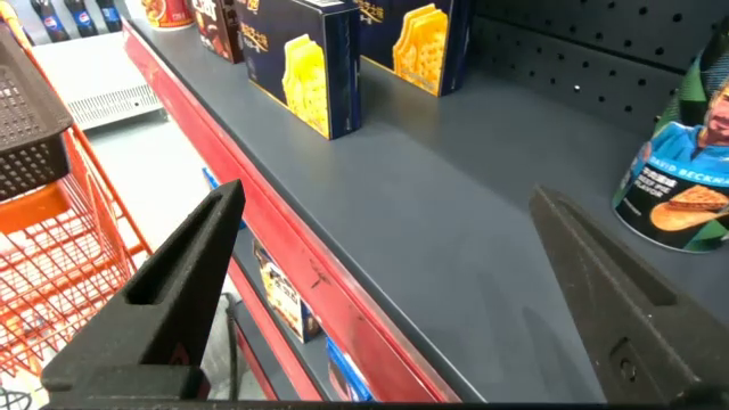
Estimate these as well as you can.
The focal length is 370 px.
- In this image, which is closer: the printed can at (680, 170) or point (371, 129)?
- the printed can at (680, 170)
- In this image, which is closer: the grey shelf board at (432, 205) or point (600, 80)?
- the grey shelf board at (432, 205)
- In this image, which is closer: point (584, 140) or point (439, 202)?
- point (439, 202)
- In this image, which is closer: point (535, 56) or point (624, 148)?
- point (624, 148)
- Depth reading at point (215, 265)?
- 9.8 centimeters
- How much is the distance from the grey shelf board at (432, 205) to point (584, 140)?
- 14.9 centimeters
